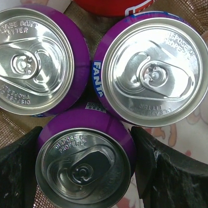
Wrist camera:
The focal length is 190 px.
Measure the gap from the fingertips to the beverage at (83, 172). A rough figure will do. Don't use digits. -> Five centimetres.
